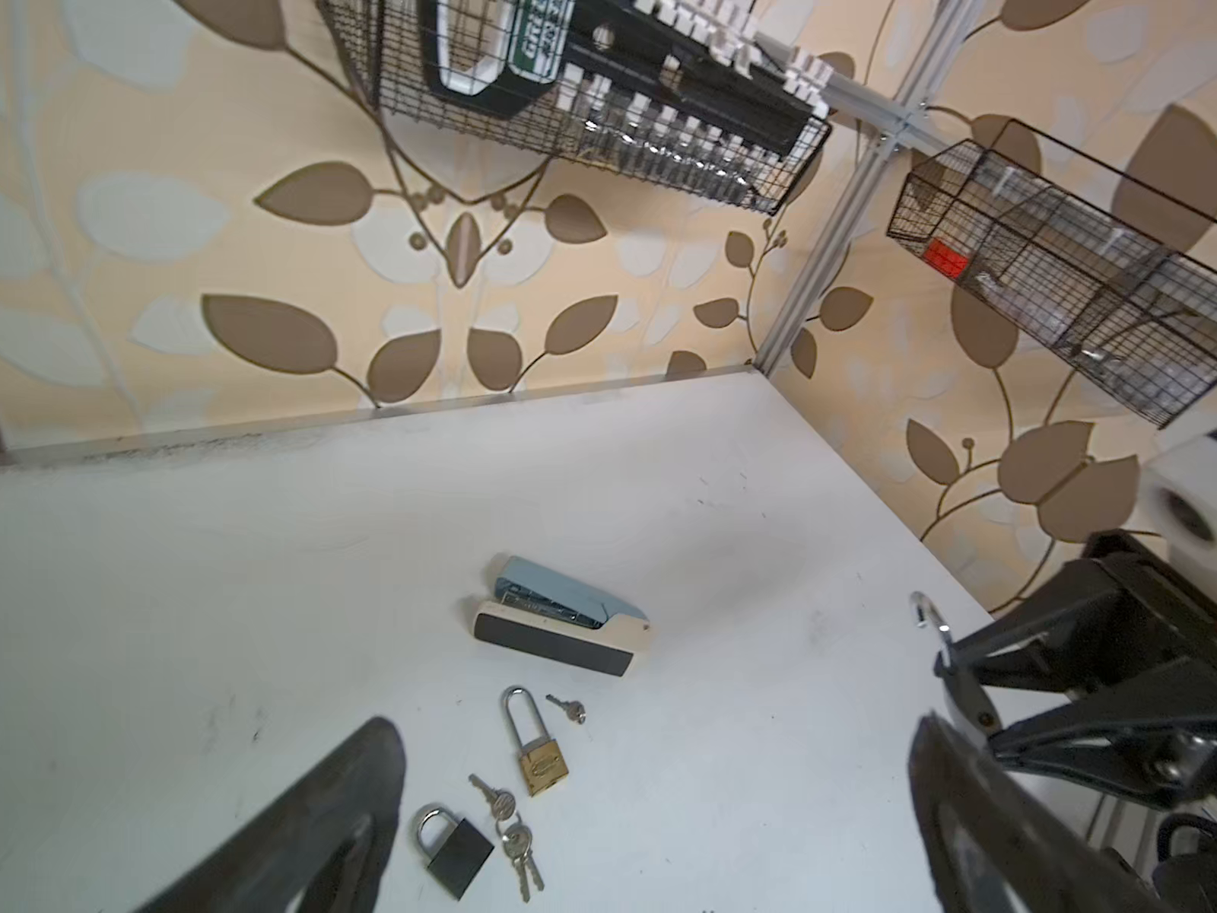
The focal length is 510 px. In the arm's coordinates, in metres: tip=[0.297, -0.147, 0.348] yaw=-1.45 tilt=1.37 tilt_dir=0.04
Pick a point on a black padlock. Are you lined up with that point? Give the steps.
Black padlock: at (456, 845)
Spot straight below the gripper: below the image
Error right in the image ~ -0.023 m
Error up in the image ~ 0.070 m
Image right, in the arm's axes = (cos(yaw), sin(yaw)) = (cos(-1.45), sin(-1.45)) = (0.121, -0.993)
Image up, in the arm's axes = (-sin(yaw), cos(yaw)) = (0.993, 0.121)
Move = error right * image right + error up * image up = -0.023 * (0.121, -0.993) + 0.070 * (0.993, 0.121) = (0.067, 0.031) m
Target = tip + move = (0.297, -0.147) + (0.067, 0.031) = (0.364, -0.116) m
Distance to move = sqrt(0.067**2 + 0.031**2) = 0.074 m
Lined up (within 0.02 m)? 0.074 >= 0.02, so no
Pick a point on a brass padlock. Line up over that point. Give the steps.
Brass padlock: at (541, 763)
Spot straight below the gripper: below the image
Error right in the image ~ 0.024 m
Error up in the image ~ 0.122 m
Image right, in the arm's axes = (cos(yaw), sin(yaw)) = (cos(-1.45), sin(-1.45)) = (0.121, -0.993)
Image up, in the arm's axes = (-sin(yaw), cos(yaw)) = (0.993, 0.121)
Move = error right * image right + error up * image up = 0.024 * (0.121, -0.993) + 0.122 * (0.993, 0.121) = (0.124, -0.009) m
Target = tip + move = (0.297, -0.147) + (0.124, -0.009) = (0.421, -0.156) m
Distance to move = sqrt(0.124**2 + (-0.009)**2) = 0.124 m
Lined up already (within 0.02 m)? 0.124 >= 0.02, so no
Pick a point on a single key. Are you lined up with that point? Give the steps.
Single key: at (570, 707)
Spot straight below the gripper: below the image
Error right in the image ~ 0.042 m
Error up in the image ~ 0.168 m
Image right, in the arm's axes = (cos(yaw), sin(yaw)) = (cos(-1.45), sin(-1.45)) = (0.121, -0.993)
Image up, in the arm's axes = (-sin(yaw), cos(yaw)) = (0.993, 0.121)
Move = error right * image right + error up * image up = 0.042 * (0.121, -0.993) + 0.168 * (0.993, 0.121) = (0.172, -0.021) m
Target = tip + move = (0.297, -0.147) + (0.172, -0.021) = (0.469, -0.168) m
Distance to move = sqrt(0.172**2 + (-0.021)**2) = 0.173 m
Lined up (within 0.02 m)? 0.173 >= 0.02, so no
